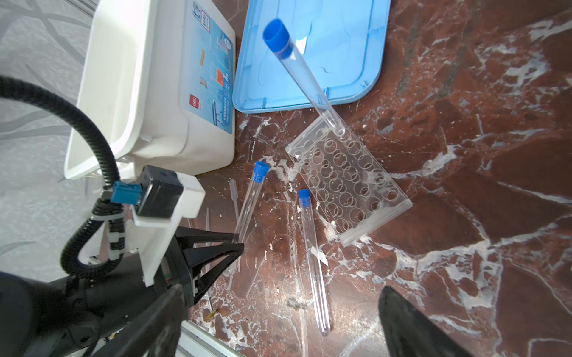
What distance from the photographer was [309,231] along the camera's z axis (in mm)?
266

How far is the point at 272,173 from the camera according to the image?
315 millimetres

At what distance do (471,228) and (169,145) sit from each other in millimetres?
331

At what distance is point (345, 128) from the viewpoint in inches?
9.91

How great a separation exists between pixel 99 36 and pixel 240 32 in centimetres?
26.5

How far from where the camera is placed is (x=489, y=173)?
0.183m

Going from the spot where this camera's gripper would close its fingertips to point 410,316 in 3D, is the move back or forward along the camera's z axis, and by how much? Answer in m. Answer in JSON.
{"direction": "back", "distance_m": 0.022}

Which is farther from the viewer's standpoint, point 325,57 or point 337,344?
point 325,57

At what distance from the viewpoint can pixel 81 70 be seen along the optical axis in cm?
63.2

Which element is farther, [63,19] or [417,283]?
[63,19]

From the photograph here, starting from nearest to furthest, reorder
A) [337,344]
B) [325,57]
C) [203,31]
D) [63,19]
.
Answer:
[337,344], [325,57], [203,31], [63,19]

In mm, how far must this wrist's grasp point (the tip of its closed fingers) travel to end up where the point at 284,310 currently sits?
207

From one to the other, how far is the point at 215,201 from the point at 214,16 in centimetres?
30.8

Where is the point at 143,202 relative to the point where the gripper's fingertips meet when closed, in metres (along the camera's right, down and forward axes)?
(-0.101, -0.035, 0.058)

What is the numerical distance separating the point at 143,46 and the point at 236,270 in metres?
0.302

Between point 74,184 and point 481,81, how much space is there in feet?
3.074

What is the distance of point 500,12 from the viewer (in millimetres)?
197

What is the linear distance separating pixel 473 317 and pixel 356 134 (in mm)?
196

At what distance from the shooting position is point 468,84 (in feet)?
0.661

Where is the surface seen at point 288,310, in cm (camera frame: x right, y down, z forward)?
(1.4, 16.1, 26.4)

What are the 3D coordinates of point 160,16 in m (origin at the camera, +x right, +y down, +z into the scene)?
(-0.147, -0.191, 0.252)

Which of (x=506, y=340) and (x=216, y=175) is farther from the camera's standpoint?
(x=216, y=175)

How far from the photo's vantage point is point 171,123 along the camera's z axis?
0.249m

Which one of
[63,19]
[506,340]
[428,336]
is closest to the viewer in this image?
[428,336]

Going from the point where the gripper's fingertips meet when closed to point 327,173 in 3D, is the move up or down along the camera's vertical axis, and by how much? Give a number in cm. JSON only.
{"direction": "up", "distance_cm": 5.7}

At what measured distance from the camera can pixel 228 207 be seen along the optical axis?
0.353m

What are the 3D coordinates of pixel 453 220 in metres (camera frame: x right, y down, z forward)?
(0.167, 0.036, 0.191)
